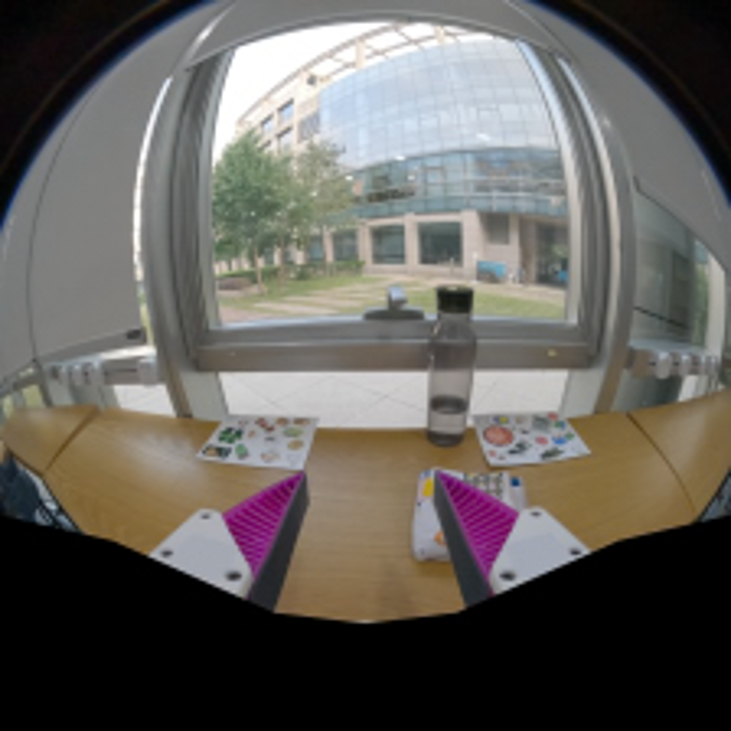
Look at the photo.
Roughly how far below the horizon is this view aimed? approximately 23°
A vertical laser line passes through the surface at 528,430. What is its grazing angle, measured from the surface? approximately 89°
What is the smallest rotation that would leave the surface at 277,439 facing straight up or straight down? approximately 1°
